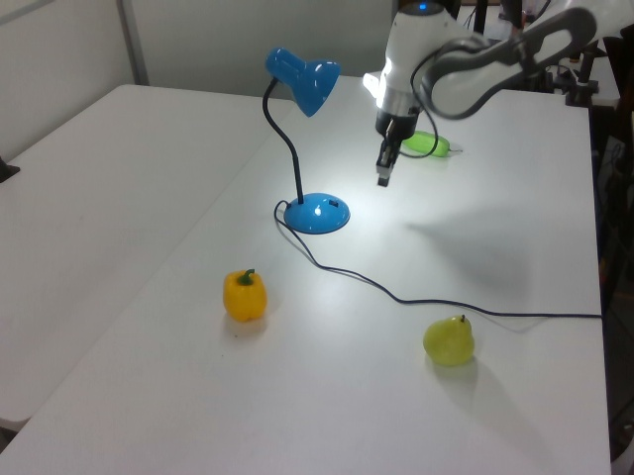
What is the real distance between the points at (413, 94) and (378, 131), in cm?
10.5
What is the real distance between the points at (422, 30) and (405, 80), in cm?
9.0
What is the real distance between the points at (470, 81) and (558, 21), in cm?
14.1
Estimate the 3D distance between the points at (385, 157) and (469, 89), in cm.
24.5
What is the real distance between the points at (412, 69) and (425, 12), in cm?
9.1
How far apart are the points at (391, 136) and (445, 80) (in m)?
0.20
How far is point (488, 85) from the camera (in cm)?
90.2
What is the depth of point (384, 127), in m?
1.09
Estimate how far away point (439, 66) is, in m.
0.92
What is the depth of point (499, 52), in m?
0.88
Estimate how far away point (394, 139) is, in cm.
110.1
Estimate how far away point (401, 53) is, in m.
0.99
